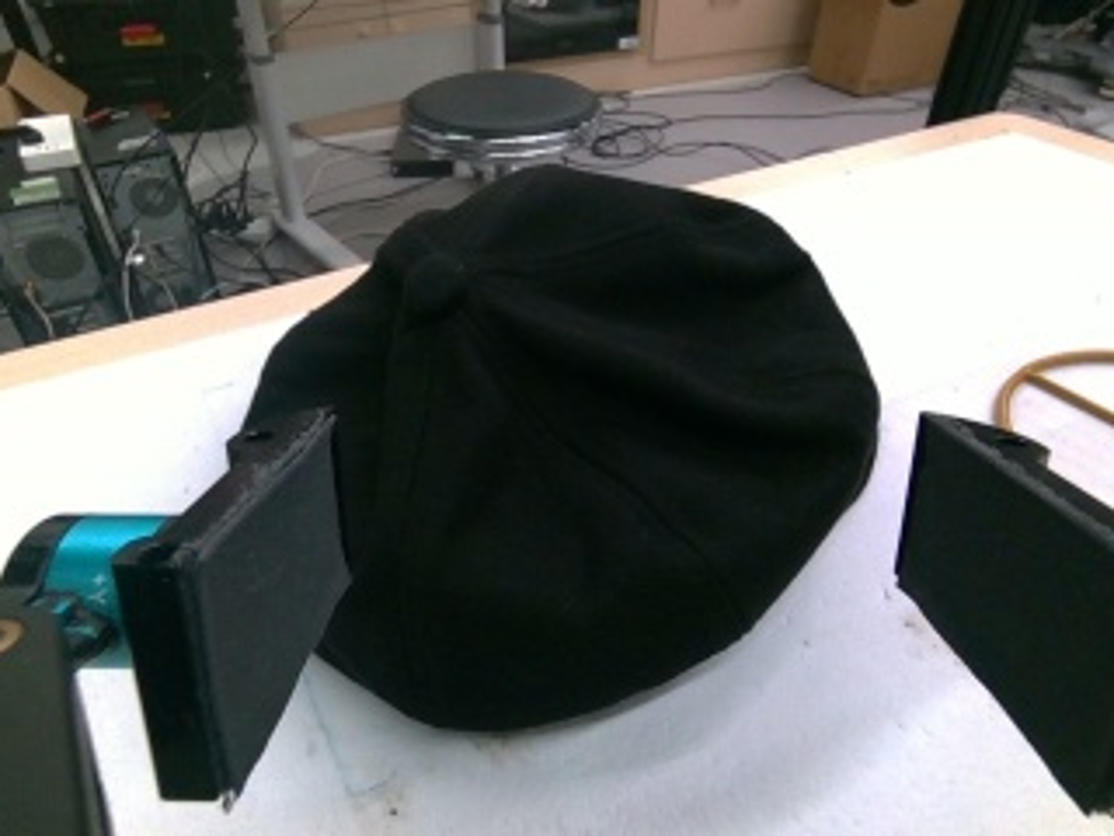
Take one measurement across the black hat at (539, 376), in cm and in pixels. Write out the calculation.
Real span ≈ 16.5 cm
Edge pixels: (467, 200), (664, 680)
Span in pixels = √((664 − 467)² + (680 − 200)²) = 519 px
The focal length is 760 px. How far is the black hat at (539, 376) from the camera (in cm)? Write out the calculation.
Distance from the camera = focal length × real span / span in pixels = 760 × 16.5 / 519 = 24.2 cm
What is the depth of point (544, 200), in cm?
25.4
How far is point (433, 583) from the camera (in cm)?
19.5
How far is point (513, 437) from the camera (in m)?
0.213
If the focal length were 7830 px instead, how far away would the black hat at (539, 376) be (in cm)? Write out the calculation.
Distance from the camera = focal length × real span / span in pixels = 7830 × 16.5 / 519 = 248.9 cm
